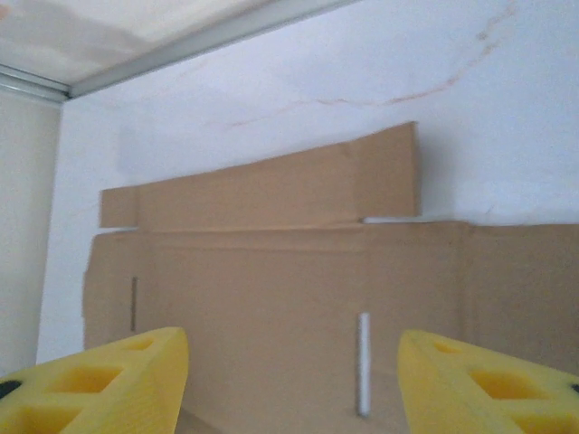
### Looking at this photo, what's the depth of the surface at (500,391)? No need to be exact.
3 inches.

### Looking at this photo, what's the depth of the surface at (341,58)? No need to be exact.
9 inches.

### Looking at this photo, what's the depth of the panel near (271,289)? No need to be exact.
10 inches.

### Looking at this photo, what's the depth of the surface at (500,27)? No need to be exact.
6 inches.

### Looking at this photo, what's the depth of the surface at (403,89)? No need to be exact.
8 inches.

